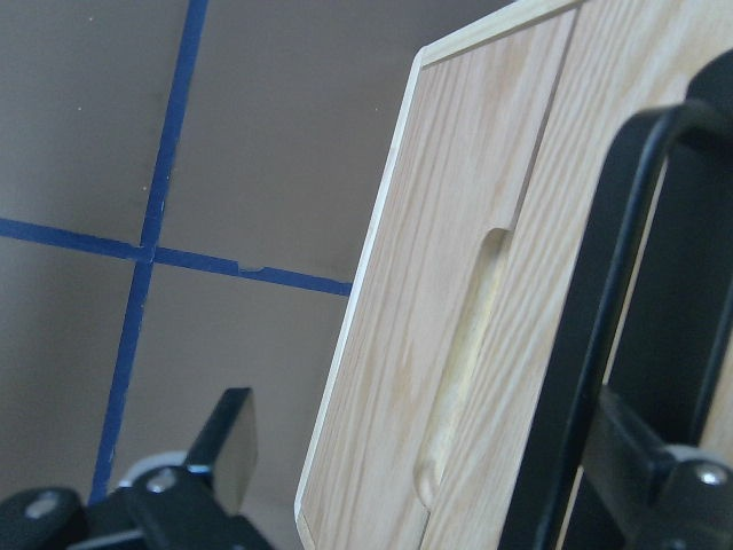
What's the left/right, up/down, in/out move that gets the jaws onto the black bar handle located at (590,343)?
4.1 centimetres right, 2.8 centimetres up, 2.5 centimetres back

